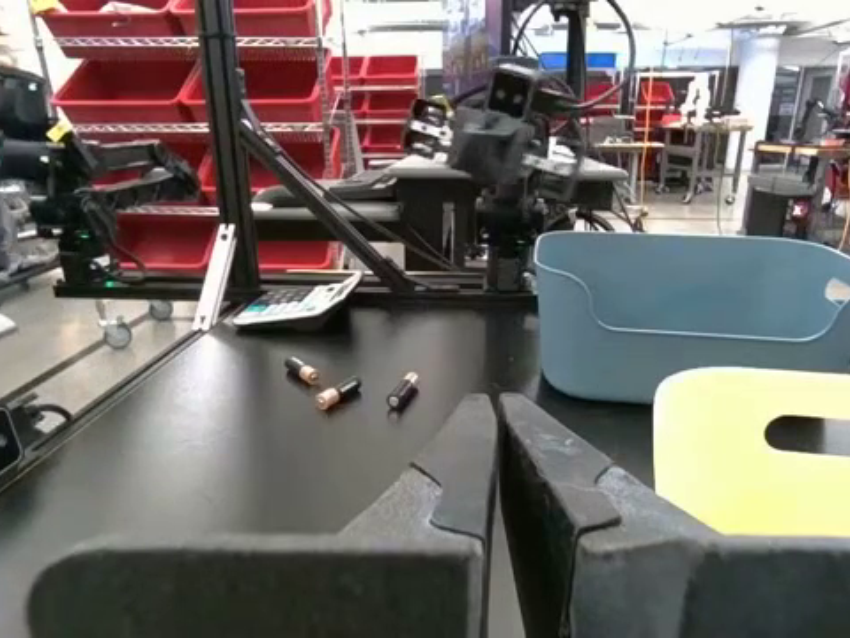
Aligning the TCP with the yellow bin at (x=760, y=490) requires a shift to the right.
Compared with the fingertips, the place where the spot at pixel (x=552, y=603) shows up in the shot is lower.
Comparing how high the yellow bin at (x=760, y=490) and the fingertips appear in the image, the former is lower.
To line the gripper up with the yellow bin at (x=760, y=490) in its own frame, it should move 17.6 centimeters right and 14.9 centimeters down.
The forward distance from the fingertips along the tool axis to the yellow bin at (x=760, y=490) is 17.7 centimeters.
